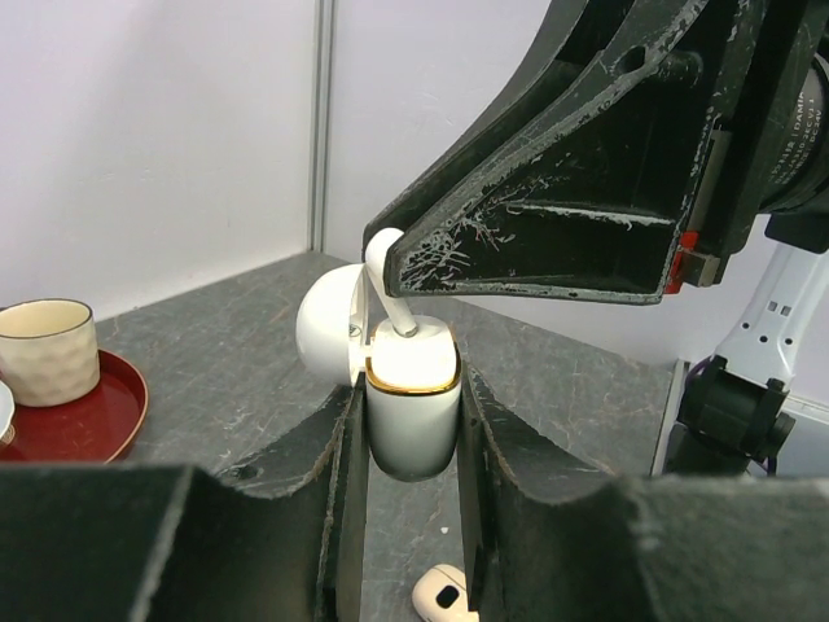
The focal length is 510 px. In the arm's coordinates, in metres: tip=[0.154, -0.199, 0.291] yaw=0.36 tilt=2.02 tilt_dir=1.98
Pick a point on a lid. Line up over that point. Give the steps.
Lid: pixel (332, 318)
Where the gripper would land: (416, 377)
Offset right in the image ≈ -0.023 m
Offset up in the image ≈ -0.007 m, after correcting for the viewing angle (in raw pixels, the point is above the landing spot)
Image right, in the arm's axes = (cos(yaw), sin(yaw)) = (cos(0.36), sin(0.36)) = (0.936, 0.352)
Image up, in the arm's axes = (-sin(yaw), cos(yaw)) = (-0.352, 0.936)
Move = offset right × image right + offset up × image up = -0.023 × (0.936, 0.352) + (-0.007) × (-0.352, 0.936) = (-0.019, -0.015) m
New position = tip + move = (0.154, -0.199) + (-0.019, -0.015) = (0.135, -0.214) m
Length of the move = √((-0.019)² + (-0.015)²) = 0.024 m
Lined up to begin with (within 0.02 m)? 0.024 ≥ 0.02, so no
